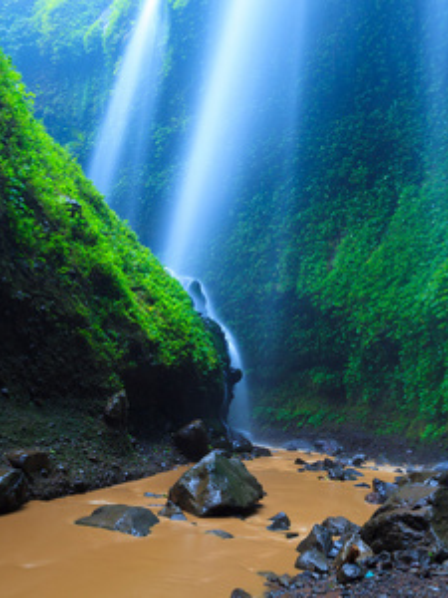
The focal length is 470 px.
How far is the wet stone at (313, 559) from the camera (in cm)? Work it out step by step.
Edge pixels: (295, 560), (328, 560)
Physical size ≈ 26.3 cm
Size in the image = 328 - 295 = 33 px
Distance from the camera = focal length * physical size / size in the image = 470 * 26.3 / 33 = 374.6 cm
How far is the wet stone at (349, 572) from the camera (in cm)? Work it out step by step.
Edge pixels: (336, 573), (365, 573)
Physical size ≈ 19.9 cm
Size in the image = 365 - 336 = 29 px
Distance from the camera = focal length * physical size / size in the image = 470 * 19.9 / 29 = 322.5 cm
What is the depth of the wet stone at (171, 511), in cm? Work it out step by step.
Edge pixels: (163, 505), (186, 519)
Physical size ≈ 29.9 cm
Size in the image = sqrt((186 - 163)^2 + (519 - 505)^2) = 27 px
Distance from the camera = focal length * physical size / size in the image = 470 * 29.9 / 27 = 520.5 cm
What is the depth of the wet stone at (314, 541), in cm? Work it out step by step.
Edge pixels: (296, 547), (331, 547)
Physical size ≈ 30.9 cm
Size in the image = 331 - 296 = 35 px
Distance from the camera = focal length * physical size / size in the image = 470 * 30.9 / 35 = 414.9 cm
